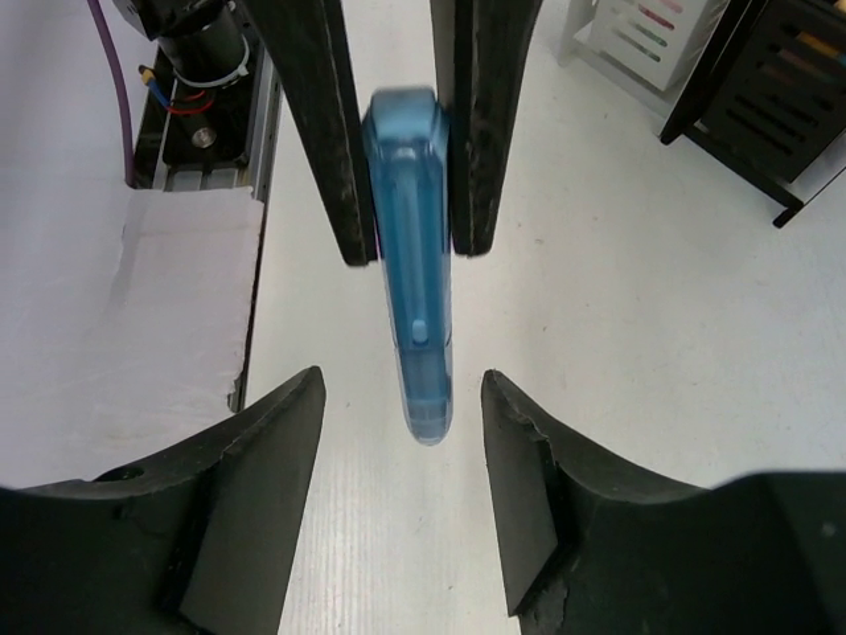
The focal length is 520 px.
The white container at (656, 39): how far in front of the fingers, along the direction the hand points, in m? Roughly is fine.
0.30 m in the pointing direction.
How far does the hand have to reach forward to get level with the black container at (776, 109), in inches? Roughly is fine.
9 in forward.
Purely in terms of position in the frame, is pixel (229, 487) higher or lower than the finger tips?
In the frame, pixel (229, 487) appears lower than the finger tips.
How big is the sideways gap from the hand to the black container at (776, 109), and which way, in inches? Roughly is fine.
Looks like 9 in to the right.
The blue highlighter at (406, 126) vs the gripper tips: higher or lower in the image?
In the image, the blue highlighter at (406, 126) appears higher than the gripper tips.
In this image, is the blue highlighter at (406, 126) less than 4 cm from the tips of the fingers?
no
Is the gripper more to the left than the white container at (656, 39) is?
yes
